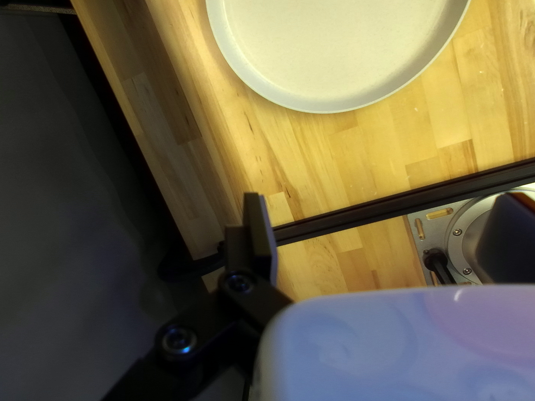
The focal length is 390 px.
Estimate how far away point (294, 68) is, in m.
0.429
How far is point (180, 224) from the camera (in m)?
0.540
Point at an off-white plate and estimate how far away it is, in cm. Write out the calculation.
Location: (325, 55)
Endpoints: (224, 56), (435, 56)
Size in pixels = 435 - 224 = 211 px
True size ≈ 21.3 cm
Depth = focal length · true size / size in pixels = 390 · 21.3 / 211 = 39.4 cm
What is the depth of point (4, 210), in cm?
41.9
